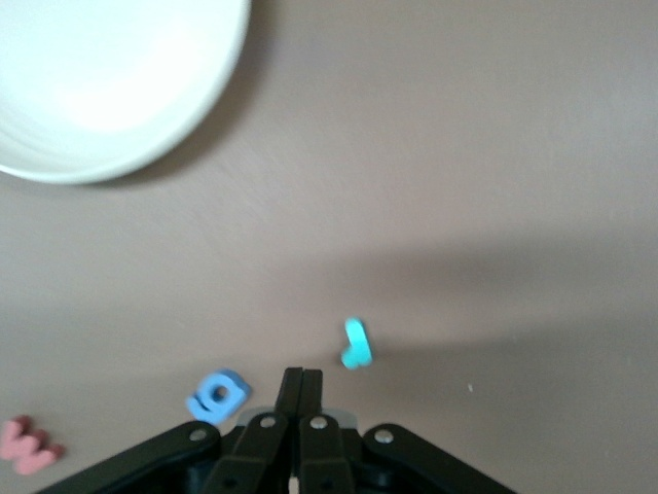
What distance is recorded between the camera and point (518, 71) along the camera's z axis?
215mm

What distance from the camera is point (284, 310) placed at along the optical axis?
23.3cm

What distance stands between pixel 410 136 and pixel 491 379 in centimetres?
14.6

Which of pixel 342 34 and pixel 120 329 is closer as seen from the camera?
pixel 342 34

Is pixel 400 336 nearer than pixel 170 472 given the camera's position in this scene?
No

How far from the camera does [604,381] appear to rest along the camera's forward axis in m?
0.223

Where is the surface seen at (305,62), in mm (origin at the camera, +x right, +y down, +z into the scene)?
(-14, -105, 223)

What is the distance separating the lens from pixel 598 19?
8.29 inches

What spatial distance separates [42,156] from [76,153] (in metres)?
0.018

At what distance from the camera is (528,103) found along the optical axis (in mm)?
216

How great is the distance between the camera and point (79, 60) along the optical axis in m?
0.225

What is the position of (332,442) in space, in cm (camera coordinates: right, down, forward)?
(0.0, 5.3, 10.9)

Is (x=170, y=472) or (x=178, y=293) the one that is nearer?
(x=170, y=472)

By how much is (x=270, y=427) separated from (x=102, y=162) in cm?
18.1

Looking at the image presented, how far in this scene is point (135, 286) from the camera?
23.8 centimetres

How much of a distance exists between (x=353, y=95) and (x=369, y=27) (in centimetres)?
3.8

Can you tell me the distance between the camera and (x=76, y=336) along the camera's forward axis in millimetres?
242

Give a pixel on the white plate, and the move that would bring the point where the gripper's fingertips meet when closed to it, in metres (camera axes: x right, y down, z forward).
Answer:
(93, 83), offset (-0.126, -0.154, 0.062)
